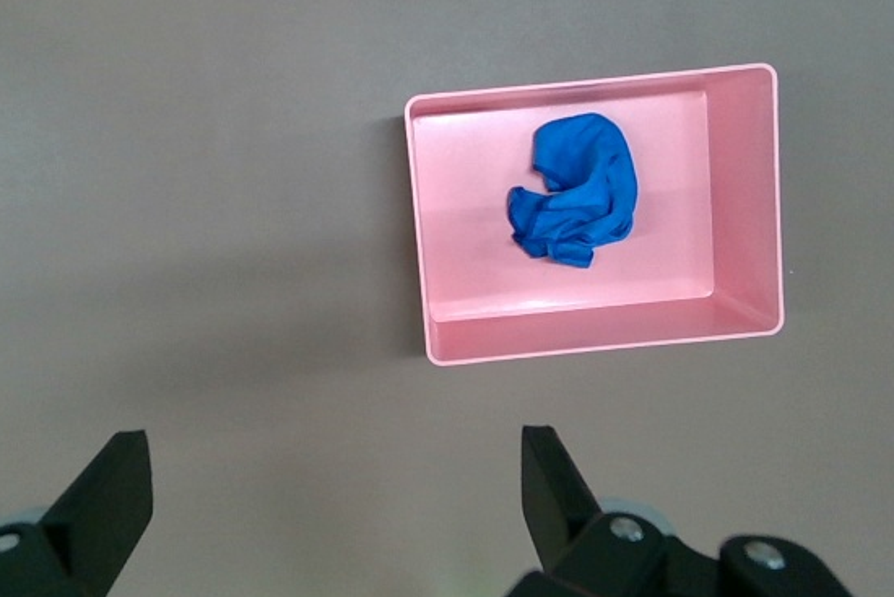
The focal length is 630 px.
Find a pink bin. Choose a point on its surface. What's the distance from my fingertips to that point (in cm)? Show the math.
Where the fingertips would meet: pixel (336, 439), depth ≈ 16.4 cm
Pink bin: pixel (696, 269), depth ≈ 64.9 cm
Ahead = object depth − fingertip depth = 64.9 − 16.4 = 48.5 cm
Right of the fingertips ≈ 34.1 cm
Down from the fingertips ≈ 0.1 cm
Distance = √(ahead² + right² + down²) = √(48.5² + 34.1² + 0.1²) = 59.3 cm
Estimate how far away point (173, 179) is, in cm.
64.8
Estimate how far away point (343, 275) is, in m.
0.656
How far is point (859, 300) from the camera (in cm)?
64.9
